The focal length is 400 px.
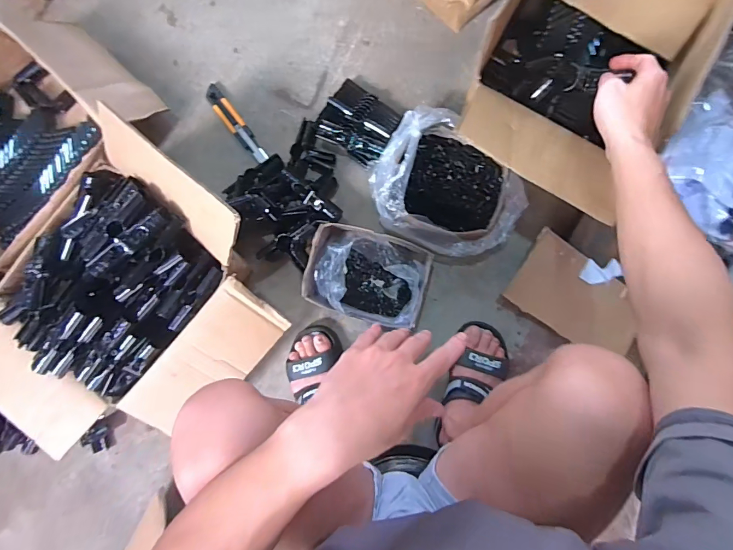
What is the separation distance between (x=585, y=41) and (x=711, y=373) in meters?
0.569

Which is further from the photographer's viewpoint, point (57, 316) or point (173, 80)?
point (173, 80)

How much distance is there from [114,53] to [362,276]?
0.659 m

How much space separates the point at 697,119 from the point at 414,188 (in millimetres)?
462

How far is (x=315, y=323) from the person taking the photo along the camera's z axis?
802 mm

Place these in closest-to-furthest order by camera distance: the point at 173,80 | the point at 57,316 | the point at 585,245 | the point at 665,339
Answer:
the point at 665,339 < the point at 57,316 < the point at 585,245 < the point at 173,80

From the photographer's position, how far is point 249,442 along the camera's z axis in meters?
0.382

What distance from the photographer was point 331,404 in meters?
0.315

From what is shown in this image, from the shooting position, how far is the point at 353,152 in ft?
2.470

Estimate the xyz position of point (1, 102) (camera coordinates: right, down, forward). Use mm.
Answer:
(-685, -324, 760)

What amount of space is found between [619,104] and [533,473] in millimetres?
409

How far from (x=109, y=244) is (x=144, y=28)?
0.493m

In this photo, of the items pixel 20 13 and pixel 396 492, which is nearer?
pixel 396 492

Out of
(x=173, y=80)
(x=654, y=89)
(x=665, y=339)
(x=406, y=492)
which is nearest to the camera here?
(x=665, y=339)

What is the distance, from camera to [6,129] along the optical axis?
0.745 meters

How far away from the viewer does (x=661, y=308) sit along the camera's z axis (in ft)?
1.259

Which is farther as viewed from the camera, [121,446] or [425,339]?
[121,446]

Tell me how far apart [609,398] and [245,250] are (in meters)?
0.647

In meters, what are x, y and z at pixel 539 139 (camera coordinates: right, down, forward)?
(0.257, -0.201, 0.601)

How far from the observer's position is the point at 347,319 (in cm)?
79.6

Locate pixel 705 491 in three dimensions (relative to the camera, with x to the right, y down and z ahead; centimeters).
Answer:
(21.8, 13.9, 26.0)

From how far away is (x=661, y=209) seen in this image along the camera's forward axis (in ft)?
1.314

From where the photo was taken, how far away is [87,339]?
644 millimetres
